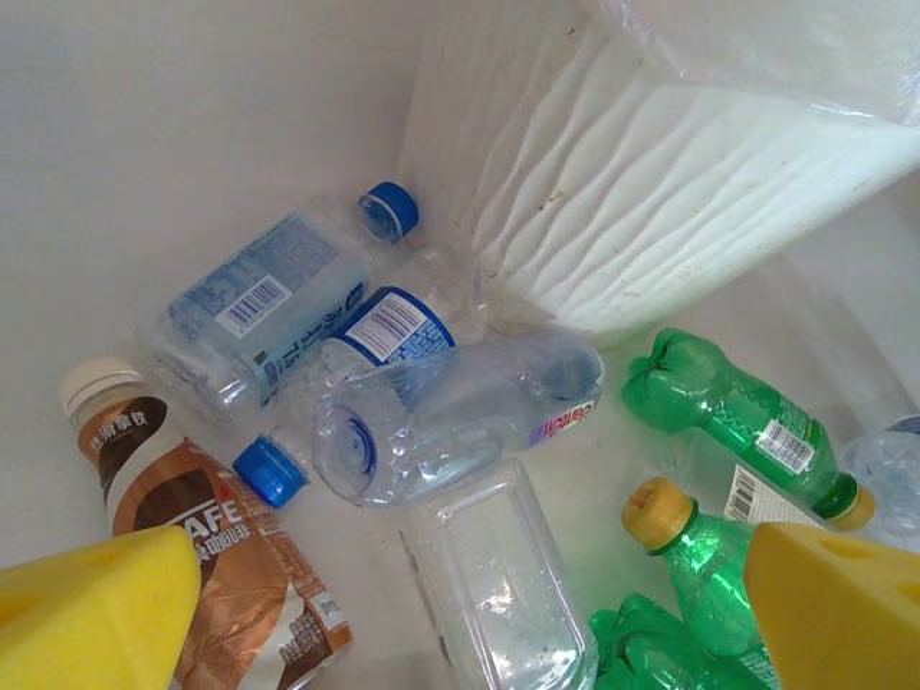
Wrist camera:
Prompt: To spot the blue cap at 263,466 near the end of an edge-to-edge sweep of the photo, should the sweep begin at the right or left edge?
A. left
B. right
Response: B

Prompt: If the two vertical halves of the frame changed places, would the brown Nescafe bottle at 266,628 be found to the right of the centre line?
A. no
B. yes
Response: B

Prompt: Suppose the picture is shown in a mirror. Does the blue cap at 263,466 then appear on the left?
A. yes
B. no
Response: B

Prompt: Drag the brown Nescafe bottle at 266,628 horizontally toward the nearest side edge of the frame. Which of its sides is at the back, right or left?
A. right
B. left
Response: A

